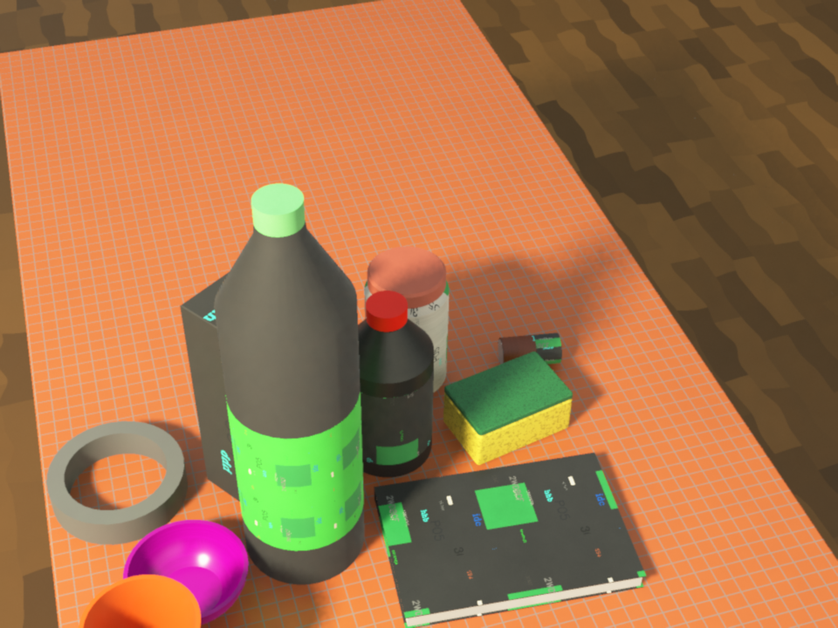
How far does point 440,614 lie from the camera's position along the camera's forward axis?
0.868 meters

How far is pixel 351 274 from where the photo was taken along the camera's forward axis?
1.150m

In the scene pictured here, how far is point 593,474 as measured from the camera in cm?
95.7

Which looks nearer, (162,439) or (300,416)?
(300,416)

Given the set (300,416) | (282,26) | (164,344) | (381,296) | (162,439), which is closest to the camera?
(300,416)

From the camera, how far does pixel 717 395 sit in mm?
1039

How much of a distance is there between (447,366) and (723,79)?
1.902m

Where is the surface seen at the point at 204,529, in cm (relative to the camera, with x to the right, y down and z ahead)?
(-15.4, 15.5, 89.9)

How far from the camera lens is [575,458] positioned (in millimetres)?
968

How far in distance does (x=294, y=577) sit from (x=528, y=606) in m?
0.167

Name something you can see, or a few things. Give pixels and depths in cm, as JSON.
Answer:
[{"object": "battery", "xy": [529, 344], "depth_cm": 104.6}]

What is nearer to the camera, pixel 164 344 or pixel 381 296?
pixel 381 296

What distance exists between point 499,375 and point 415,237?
23.8 centimetres

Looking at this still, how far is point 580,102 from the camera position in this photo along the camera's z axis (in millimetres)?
2686

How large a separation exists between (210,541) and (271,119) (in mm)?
573

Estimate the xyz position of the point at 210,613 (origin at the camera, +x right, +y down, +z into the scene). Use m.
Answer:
(-0.140, 0.201, 0.840)

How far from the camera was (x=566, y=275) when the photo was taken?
115.2cm

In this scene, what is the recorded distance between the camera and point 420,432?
951 mm
